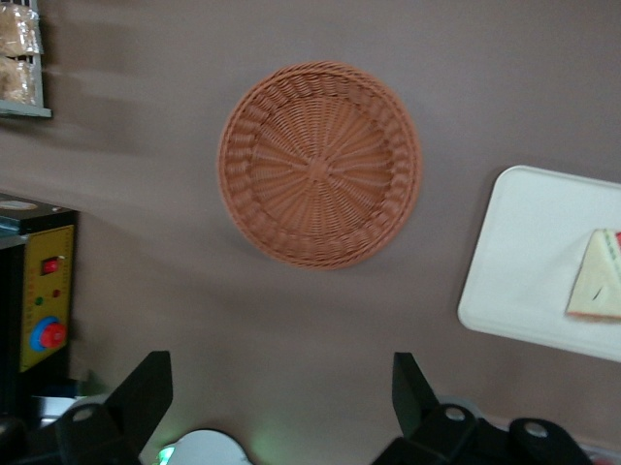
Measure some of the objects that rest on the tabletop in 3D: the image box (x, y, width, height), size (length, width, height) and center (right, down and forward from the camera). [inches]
- brown wicker basket: [218, 62, 204, 206], [11.2, 11.2, 2.1], [0.5, -3.7, 22.2] in

